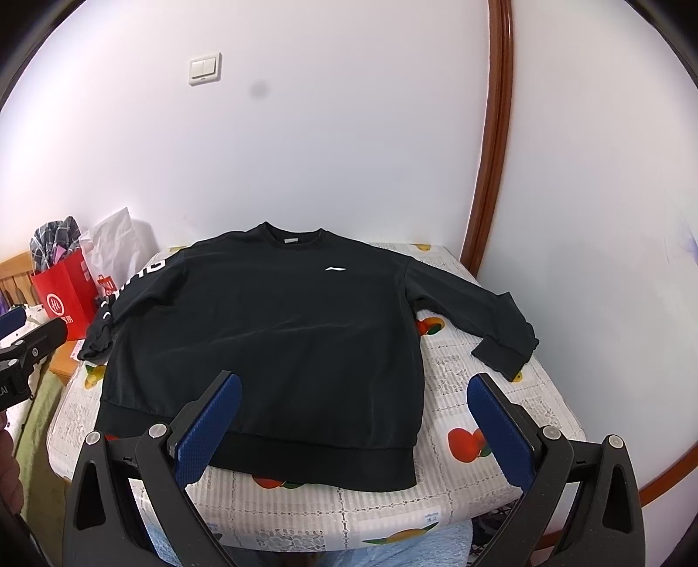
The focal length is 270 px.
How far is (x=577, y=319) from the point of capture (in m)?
0.424

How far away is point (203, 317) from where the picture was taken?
1.424 feet

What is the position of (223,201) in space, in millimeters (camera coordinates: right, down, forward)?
(-359, -261, 640)

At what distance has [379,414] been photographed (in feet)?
1.030

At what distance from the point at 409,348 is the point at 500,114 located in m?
0.673

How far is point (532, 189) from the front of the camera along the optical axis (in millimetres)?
525

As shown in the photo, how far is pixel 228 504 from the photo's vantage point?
21.0cm

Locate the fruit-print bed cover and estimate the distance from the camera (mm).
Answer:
(452,407), 349 mm

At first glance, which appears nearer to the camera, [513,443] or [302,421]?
[513,443]

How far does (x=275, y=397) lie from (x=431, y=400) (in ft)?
0.710

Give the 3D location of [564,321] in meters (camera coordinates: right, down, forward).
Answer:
(0.461, 0.053, 0.463)

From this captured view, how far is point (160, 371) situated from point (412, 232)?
0.718 metres

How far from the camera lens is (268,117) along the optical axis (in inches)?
21.05

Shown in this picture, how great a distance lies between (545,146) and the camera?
1.449 ft

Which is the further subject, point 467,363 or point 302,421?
point 467,363

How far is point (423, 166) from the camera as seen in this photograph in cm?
66.2

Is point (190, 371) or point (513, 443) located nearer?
point (513, 443)

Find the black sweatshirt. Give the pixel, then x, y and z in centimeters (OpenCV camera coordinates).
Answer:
(271, 332), at (-13.1, 5.4, 40.8)

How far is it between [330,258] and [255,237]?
217 mm
